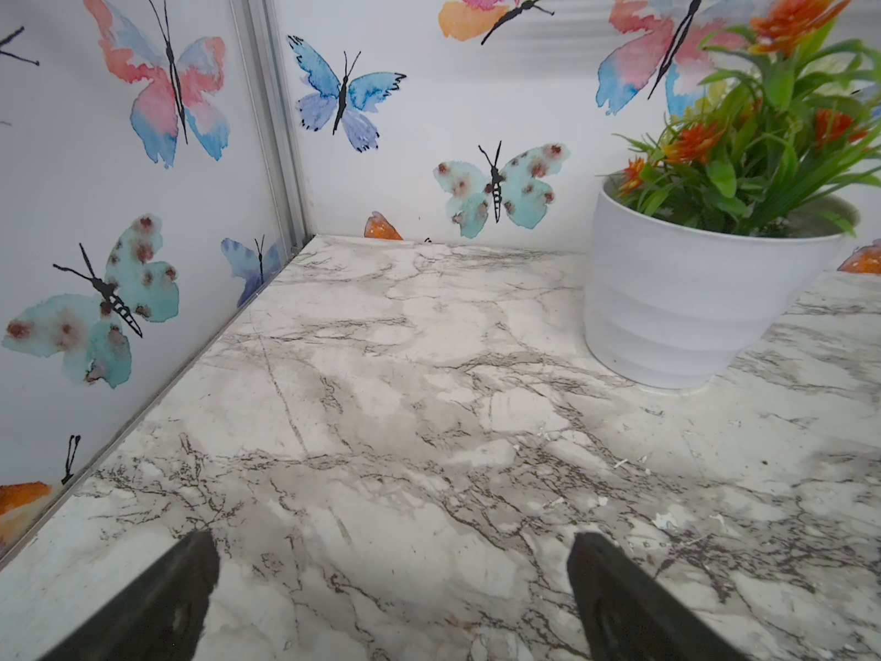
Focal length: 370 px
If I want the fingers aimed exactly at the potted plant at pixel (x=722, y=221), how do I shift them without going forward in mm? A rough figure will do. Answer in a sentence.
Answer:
Shift 180 mm right and 50 mm up.
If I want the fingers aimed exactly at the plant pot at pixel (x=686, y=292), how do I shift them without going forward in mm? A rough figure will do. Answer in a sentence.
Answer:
Shift 172 mm right and 13 mm up.
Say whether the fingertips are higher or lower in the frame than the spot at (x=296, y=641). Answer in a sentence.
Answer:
The fingertips are higher in the frame.
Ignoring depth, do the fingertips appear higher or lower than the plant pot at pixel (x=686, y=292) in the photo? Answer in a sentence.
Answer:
The fingertips are lower in the photo.
